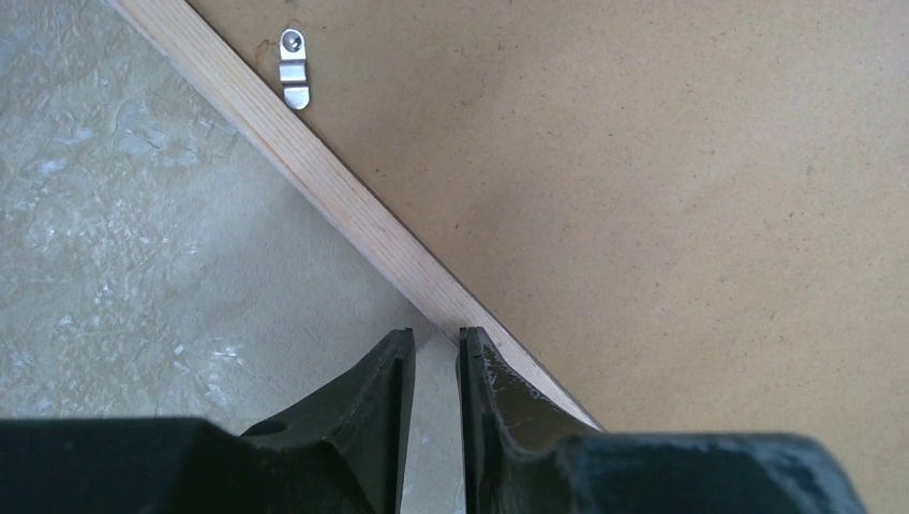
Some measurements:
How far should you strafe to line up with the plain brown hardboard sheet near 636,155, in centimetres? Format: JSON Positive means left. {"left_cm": -7.0}
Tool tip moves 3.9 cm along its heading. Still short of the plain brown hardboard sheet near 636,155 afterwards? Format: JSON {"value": true}
